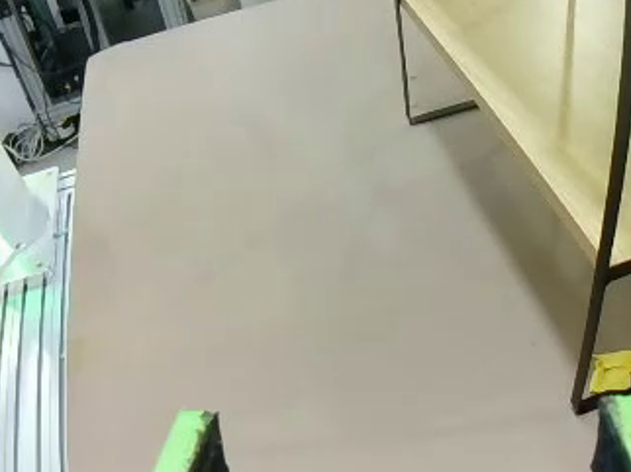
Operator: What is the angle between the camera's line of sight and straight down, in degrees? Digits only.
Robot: 46
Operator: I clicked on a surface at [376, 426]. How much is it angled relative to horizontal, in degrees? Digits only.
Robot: 0
